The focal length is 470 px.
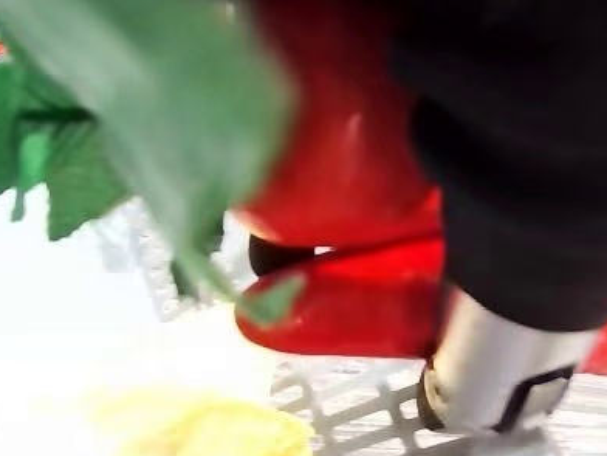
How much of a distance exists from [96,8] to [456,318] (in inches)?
3.03

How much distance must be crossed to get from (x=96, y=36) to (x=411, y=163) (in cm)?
5.3

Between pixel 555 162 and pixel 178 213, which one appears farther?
pixel 178 213

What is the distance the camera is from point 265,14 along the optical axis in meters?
0.074

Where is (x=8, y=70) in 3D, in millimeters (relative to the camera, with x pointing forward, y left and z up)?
(110, 64, 34)

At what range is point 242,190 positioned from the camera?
0.088 meters

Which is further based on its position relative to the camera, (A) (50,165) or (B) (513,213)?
(A) (50,165)

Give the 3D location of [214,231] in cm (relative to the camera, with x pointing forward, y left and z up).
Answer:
(9.5, 1.7, -0.1)

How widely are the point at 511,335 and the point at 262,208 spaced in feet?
0.164

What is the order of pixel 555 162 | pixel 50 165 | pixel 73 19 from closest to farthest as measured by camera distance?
pixel 555 162, pixel 73 19, pixel 50 165

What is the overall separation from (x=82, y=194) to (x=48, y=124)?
0.056ft

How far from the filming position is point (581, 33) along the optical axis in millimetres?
46

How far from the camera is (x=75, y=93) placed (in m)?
0.090

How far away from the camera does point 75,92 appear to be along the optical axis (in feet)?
0.291

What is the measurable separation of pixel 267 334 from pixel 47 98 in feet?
0.223

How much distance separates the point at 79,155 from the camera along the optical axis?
110 mm

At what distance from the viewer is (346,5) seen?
7.3 cm

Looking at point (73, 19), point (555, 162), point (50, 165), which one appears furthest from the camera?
point (50, 165)

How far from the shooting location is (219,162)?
0.281 ft

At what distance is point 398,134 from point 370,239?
0.023m

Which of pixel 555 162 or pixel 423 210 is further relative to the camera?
pixel 423 210

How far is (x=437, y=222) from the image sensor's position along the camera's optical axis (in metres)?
0.092

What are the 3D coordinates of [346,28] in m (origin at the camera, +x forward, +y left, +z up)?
(0.074, -0.007, 0.030)
